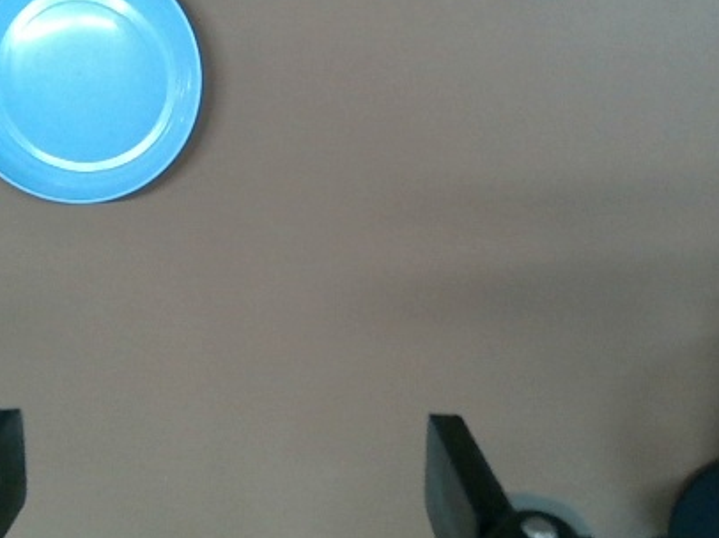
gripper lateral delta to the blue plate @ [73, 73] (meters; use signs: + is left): 0.147
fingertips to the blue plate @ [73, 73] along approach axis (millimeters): 395
